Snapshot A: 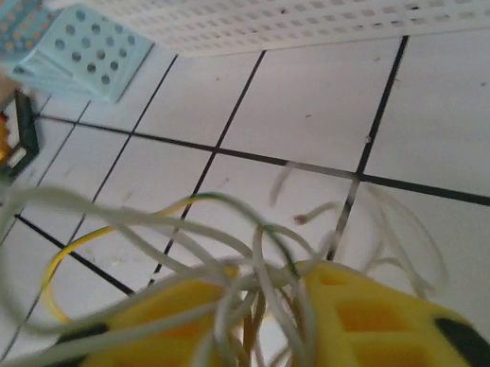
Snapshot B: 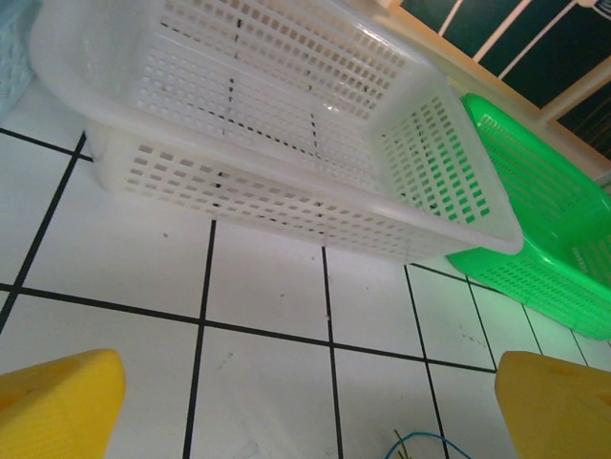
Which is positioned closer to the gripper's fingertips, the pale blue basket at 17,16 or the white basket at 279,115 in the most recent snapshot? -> the pale blue basket
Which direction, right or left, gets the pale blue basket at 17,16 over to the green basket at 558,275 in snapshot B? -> right
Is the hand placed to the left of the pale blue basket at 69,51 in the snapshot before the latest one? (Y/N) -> N
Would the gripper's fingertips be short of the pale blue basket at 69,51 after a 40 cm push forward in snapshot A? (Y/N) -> N
